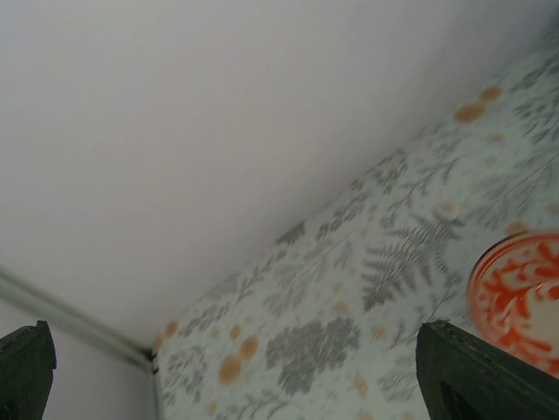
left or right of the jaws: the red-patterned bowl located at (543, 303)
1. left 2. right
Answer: 2
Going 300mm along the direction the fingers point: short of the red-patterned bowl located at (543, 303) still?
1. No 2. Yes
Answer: 1
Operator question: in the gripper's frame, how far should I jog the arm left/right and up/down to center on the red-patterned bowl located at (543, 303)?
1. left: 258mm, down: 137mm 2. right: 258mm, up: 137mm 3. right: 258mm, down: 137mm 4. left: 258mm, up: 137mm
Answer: 3
